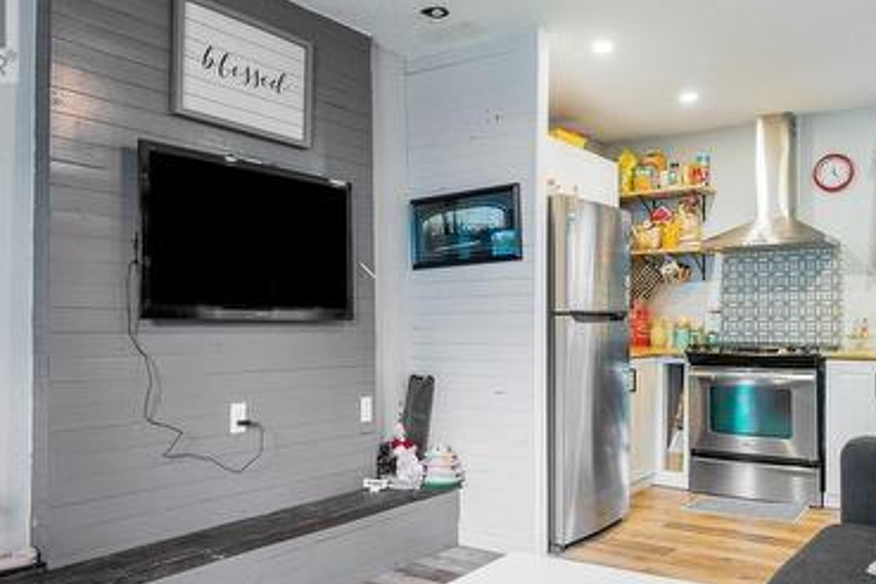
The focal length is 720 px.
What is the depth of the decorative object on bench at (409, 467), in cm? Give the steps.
Edge pixels: (406, 439), (407, 489)
True size ≈ 24.9 cm
Size in the image = √((407 − 406)² + (489 − 439)²) = 50 px
Depth = focal length × true size / size in the image = 720 × 24.9 / 50 = 358.6 cm
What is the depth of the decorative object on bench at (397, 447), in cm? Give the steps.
Edge pixels: (375, 472), (415, 443)
True size ≈ 25.4 cm
Size in the image = √((415 − 375)² + (472 − 443)²) = 49 px
Depth = focal length × true size / size in the image = 720 × 25.4 / 49 = 373.2 cm
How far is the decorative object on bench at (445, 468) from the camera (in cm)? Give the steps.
Edge pixels: (443, 445), (443, 486)
True size ≈ 20.8 cm
Size in the image = 486 − 445 = 41 px
Depth = focal length × true size / size in the image = 720 × 20.8 / 41 = 365.3 cm
